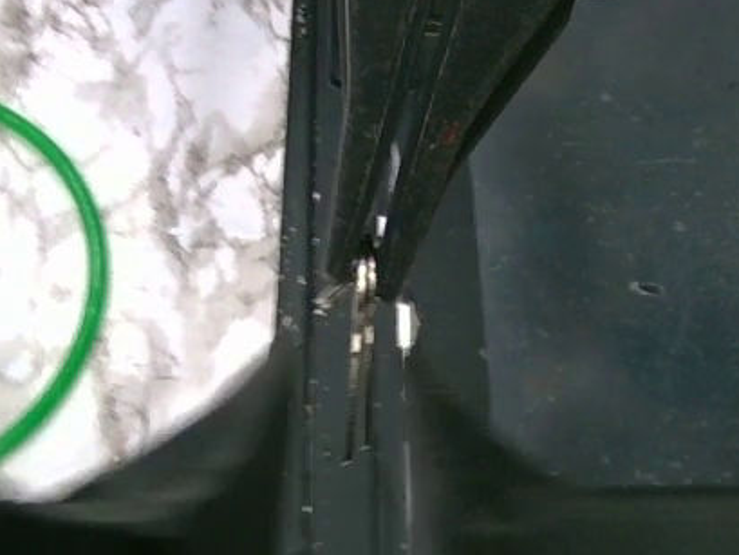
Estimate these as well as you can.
From the camera, how far is the spot at <503, 534>? Round it. Tell me briefly.
Answer:
Roughly 4 centimetres from the viewpoint.
Need depth of the spot at <647, 206> from the camera. Round it. Tell me briefly.
Answer:
57 centimetres or so.
Check which of the spot at <530, 485> and the spot at <168, 232> is farther from the camera. Tell me briefly.
Answer:
The spot at <168, 232> is the more distant one.
What is the Euclidean distance between the spot at <530, 485> and the spot at <647, 206>? Round it. Tell me briefly.
Answer:
I'd say 54 centimetres.
Please report the distance between the lens and the spot at <31, 375>. Round it. Tell me briefly.
Answer:
Approximately 45 centimetres.
How far does the spot at <671, 315> lie from the point of view of this shot? Round it. Tell me briefly.
Answer:
Estimated at 54 centimetres.
